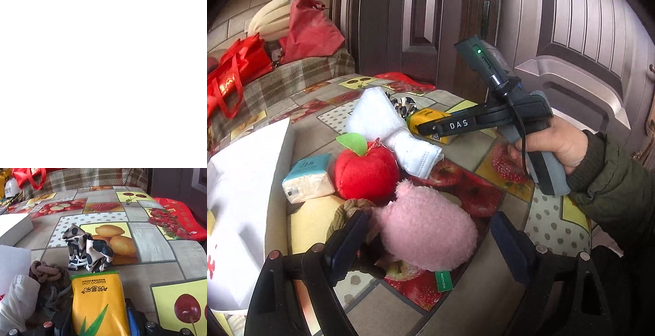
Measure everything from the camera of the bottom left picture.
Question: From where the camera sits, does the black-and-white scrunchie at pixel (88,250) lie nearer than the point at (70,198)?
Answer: yes

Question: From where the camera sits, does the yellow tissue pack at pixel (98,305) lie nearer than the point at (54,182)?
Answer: yes

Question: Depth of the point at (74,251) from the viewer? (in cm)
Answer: It's roughly 15.1 cm from the lens.

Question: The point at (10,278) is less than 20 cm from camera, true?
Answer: yes

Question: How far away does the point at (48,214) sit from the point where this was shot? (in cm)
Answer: The point at (48,214) sits about 32.0 cm away.

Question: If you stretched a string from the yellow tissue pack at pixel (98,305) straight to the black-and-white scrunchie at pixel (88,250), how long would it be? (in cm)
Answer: Looks like 5.8 cm.

